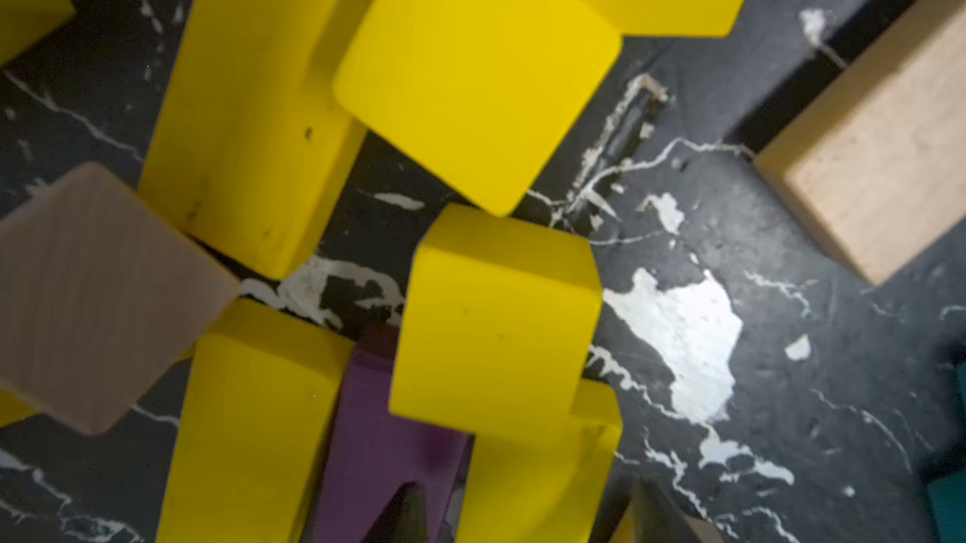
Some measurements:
**Relative to the gripper, is the purple block on the left? (yes/no)**
yes

**I want to touch the short yellow bar. How should I move, in my own frame (mm)? Answer in a sentence.**
Travel 0 mm left, 14 mm down and 5 mm forward.

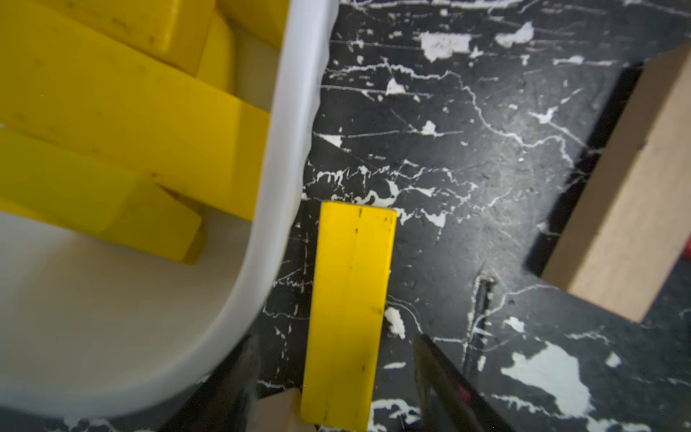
**I want to touch the yellow building block. How should I move, in my own frame (mm)? Answer in a sentence.**
Travel 5 mm right, 12 mm up and 8 mm forward.

